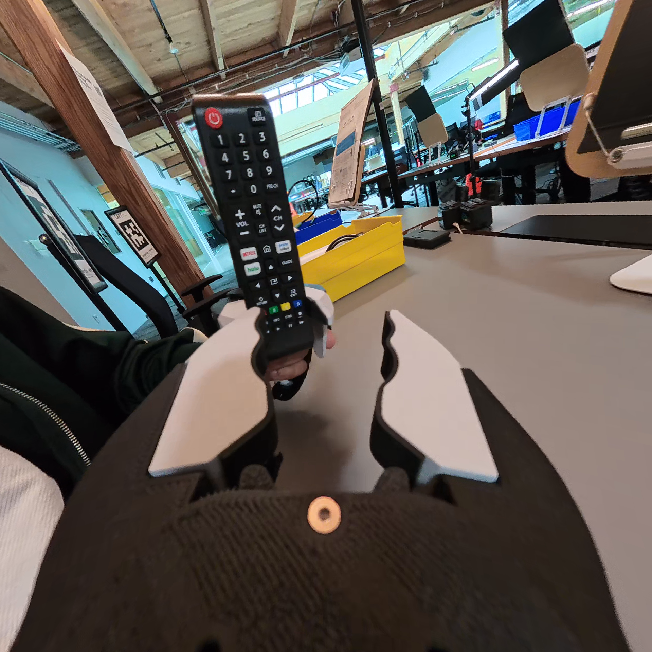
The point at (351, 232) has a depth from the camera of 0.74 m.
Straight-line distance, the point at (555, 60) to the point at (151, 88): 5.43 m.
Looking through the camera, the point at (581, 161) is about 0.30 m away.
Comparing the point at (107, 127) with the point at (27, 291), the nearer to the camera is the point at (107, 127).
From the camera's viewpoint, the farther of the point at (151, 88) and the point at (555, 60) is the point at (151, 88).
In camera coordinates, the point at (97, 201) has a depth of 4.91 m.
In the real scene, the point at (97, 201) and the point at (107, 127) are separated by 4.72 m, point to point.
